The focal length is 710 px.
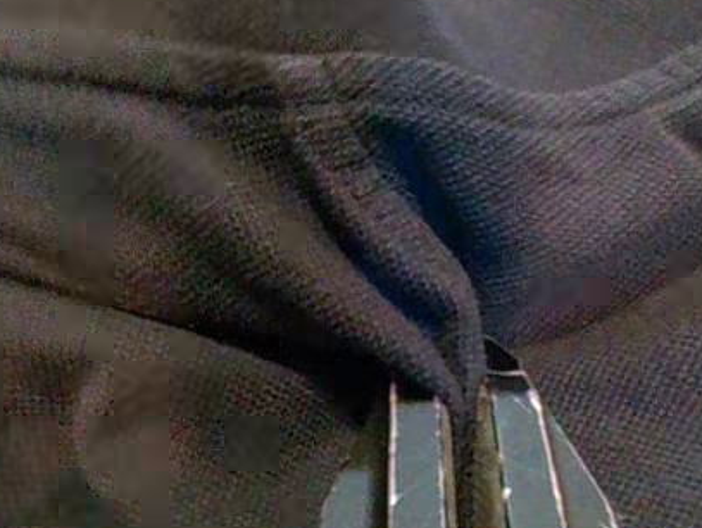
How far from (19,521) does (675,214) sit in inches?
4.04

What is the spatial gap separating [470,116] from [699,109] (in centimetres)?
4.6

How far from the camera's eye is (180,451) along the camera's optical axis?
99 mm

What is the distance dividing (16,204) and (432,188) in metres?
0.056

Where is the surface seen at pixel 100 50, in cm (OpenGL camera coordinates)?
(-3.0, 2.5, -8.8)

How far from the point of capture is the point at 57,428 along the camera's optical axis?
4.02 inches

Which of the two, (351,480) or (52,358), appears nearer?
(351,480)

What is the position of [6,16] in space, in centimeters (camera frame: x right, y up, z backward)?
(-4.4, 3.2, -9.5)

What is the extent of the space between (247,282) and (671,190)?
6.1cm

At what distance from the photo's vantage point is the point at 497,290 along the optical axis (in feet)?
0.315

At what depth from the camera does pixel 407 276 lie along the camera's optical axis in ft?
0.264

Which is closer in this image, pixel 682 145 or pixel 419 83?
pixel 419 83

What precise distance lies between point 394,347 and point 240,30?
4.2cm

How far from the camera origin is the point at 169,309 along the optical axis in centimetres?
9.7

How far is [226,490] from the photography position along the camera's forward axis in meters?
0.098

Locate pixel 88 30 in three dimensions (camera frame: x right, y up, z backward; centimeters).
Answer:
(-3.3, 2.9, -9.2)

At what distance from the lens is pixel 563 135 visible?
0.093 meters

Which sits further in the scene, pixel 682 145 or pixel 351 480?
pixel 682 145

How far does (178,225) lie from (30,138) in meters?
0.023

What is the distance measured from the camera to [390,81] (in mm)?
81

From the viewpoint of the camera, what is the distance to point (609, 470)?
0.088 metres
